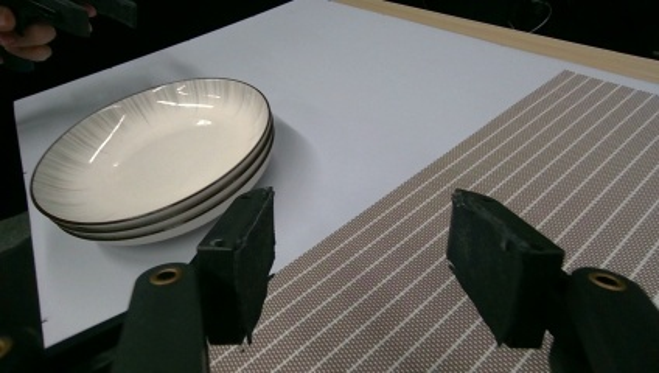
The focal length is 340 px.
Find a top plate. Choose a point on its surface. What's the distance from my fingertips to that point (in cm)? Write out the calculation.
Where the fingertips would meet: at (355, 206), depth ~ 11.2 cm
Top plate: at (159, 145), depth ~ 32.1 cm
Forward = object depth - fingertip depth = 32.1 - 11.2 = 20.9 cm
Right of the fingertips ~ -17.1 cm
Down from the fingertips ~ -4.6 cm
Straight-line distance = sqrt(forward**2 + right**2 + down**2) = sqrt(20.9**2 + (-17.1)**2 + (-4.6)**2) = 27.4 cm
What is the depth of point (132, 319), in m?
0.055
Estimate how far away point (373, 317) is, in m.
0.189
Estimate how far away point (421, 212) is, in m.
0.237
